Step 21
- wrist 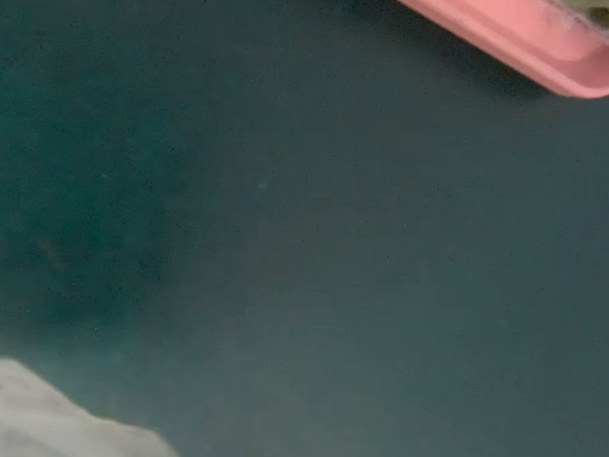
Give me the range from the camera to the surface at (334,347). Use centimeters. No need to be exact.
16 centimetres
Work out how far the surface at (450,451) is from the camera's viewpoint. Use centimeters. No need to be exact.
20 centimetres
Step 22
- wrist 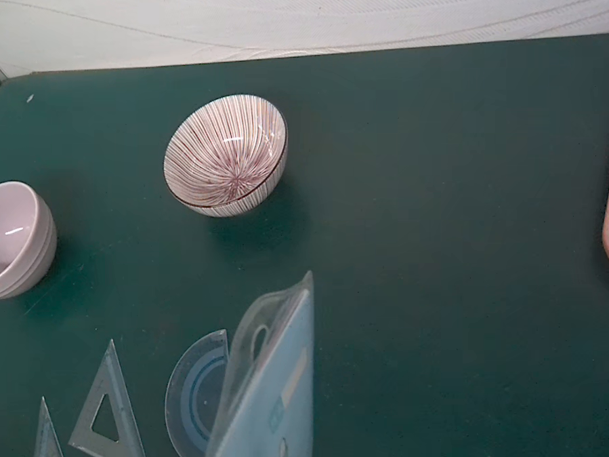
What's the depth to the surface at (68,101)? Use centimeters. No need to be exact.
57 centimetres
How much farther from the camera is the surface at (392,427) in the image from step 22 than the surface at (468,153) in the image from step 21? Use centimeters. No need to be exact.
14 centimetres
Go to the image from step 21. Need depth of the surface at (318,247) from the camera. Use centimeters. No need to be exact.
15 centimetres
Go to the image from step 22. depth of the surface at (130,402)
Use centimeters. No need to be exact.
35 centimetres
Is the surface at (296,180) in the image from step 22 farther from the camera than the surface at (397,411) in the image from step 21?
yes
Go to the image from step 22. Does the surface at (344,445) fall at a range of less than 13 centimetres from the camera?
no
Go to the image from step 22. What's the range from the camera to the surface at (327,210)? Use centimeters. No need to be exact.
41 centimetres
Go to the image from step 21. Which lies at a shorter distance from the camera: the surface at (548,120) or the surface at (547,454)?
the surface at (548,120)
